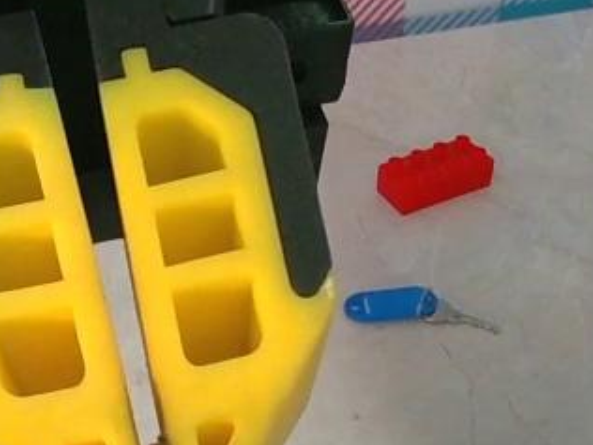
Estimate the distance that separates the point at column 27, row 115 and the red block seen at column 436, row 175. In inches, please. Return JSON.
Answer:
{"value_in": 15.5}
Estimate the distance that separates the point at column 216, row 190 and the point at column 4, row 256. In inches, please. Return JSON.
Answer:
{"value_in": 1.1}
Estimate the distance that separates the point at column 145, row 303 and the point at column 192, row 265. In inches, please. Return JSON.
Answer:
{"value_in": 0.3}
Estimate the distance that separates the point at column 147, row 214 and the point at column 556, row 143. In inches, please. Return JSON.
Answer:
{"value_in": 18.7}
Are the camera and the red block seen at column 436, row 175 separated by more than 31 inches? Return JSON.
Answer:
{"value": false}
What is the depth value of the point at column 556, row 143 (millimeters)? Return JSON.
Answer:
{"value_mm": 527}
